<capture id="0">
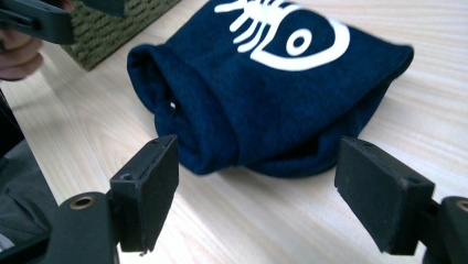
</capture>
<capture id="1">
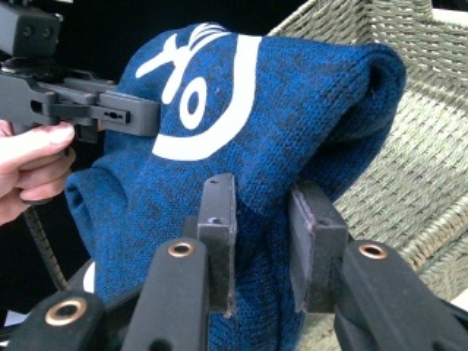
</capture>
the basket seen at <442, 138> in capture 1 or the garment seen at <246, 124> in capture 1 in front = the garment
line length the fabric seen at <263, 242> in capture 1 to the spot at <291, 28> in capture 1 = 315 millimeters
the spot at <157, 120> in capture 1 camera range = 210 millimeters
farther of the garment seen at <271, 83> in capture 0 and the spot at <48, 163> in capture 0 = the spot at <48, 163> in capture 0
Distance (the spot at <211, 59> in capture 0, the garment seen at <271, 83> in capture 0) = 69 millimeters
